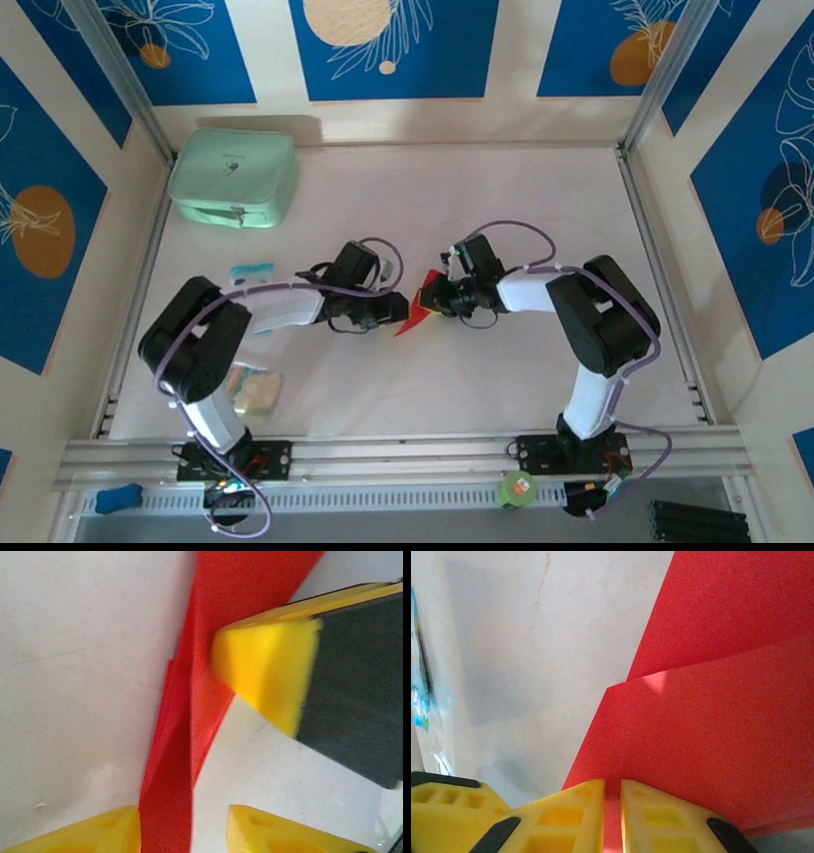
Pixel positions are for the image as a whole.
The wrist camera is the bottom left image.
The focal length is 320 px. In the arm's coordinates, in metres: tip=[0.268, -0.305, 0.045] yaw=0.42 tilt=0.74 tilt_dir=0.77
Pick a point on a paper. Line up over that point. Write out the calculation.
Paper: at (177, 776)
Spot straight below the gripper: (131, 787)
Gap right in the image ≈ 0.019 m
Gap up in the image ≈ 0.000 m
Image right, in the arm's axes = (cos(yaw), sin(yaw)) = (cos(0.42), sin(0.42)) = (0.913, 0.408)
Image up, in the arm's axes = (-sin(yaw), cos(yaw)) = (-0.408, 0.913)
Move = gap right · image right + gap up · image up = 0.019 · (0.913, 0.408) + 0.000 · (-0.408, 0.913) = (0.017, 0.008) m
Target = tip + move = (0.268, -0.305) + (0.017, 0.008) = (0.285, -0.297) m
Distance to move = √(0.017² + 0.008²) = 0.019 m
Lined up before the move (within 0.02 m)? 0.019 < 0.02, so yes
